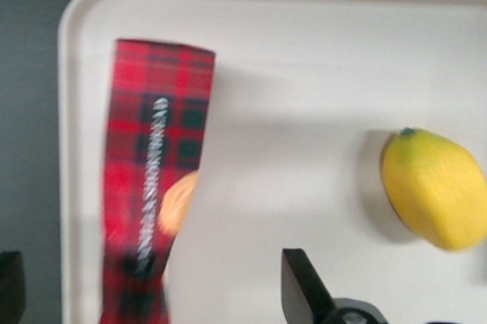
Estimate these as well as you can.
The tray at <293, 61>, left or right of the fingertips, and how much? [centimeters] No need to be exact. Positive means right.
8

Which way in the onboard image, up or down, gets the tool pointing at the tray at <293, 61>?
up

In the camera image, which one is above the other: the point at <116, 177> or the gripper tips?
the point at <116, 177>

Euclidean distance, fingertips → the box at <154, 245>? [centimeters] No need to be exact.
1

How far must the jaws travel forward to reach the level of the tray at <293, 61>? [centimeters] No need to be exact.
13

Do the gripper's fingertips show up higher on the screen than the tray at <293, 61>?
no

